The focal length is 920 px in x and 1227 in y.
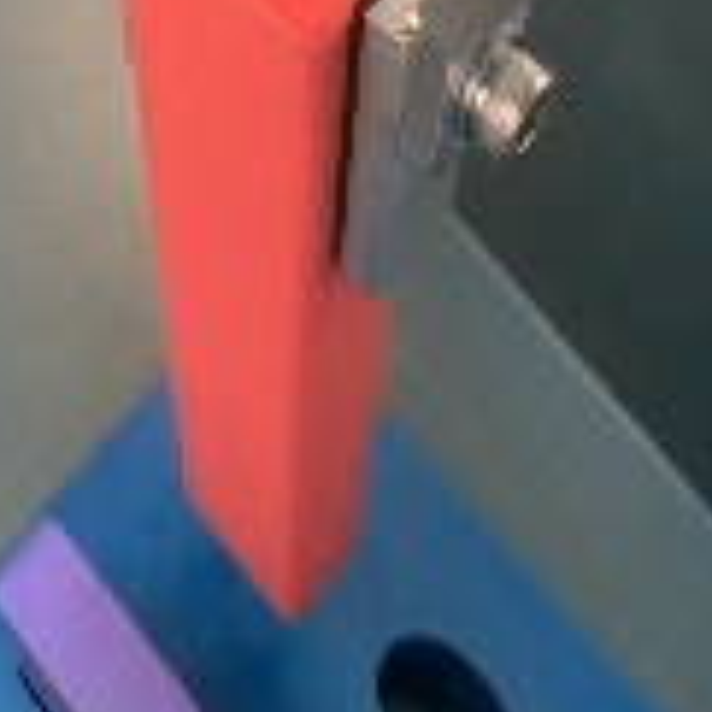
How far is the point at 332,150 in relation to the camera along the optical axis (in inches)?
4.98

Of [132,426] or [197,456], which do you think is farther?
[132,426]

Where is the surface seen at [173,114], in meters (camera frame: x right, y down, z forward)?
(-0.029, -0.028, 0.140)

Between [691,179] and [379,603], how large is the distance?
0.517 feet

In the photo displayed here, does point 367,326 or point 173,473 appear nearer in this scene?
point 367,326

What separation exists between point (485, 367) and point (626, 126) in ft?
0.289

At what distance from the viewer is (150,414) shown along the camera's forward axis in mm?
292

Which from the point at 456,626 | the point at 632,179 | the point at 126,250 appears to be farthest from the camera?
the point at 126,250

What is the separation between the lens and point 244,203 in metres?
0.141

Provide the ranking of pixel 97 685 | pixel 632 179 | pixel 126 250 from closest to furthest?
pixel 97 685 < pixel 632 179 < pixel 126 250

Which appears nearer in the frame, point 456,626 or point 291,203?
point 291,203

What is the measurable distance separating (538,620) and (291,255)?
17.7 cm

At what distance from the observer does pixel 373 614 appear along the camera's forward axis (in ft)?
0.922

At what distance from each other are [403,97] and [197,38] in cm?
3.1

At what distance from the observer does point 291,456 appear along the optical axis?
18.4 cm

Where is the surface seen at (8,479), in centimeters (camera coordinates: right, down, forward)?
(-12.8, 3.4, 32.7)

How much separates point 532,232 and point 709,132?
79 mm

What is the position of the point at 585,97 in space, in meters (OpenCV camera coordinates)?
(0.083, -0.072, 0.348)

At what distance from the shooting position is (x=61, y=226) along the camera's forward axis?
1.219 feet

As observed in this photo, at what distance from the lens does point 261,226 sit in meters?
0.141

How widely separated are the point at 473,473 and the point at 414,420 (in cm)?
2.7

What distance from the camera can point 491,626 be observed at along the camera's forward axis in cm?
28.7

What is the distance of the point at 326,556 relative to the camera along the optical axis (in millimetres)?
240
